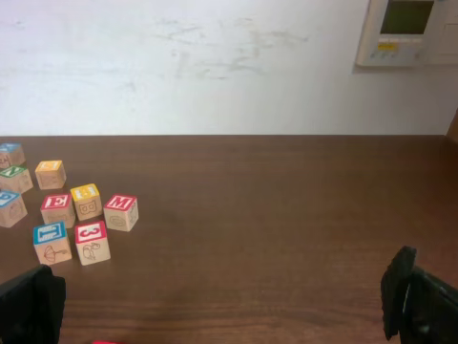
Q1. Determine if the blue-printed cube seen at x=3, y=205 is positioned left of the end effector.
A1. Yep.

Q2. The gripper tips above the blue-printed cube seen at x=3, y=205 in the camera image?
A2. Nope.

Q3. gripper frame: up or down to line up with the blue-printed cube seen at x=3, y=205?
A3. Down.

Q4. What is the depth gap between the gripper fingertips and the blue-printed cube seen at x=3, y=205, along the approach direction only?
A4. 23.8 centimetres.

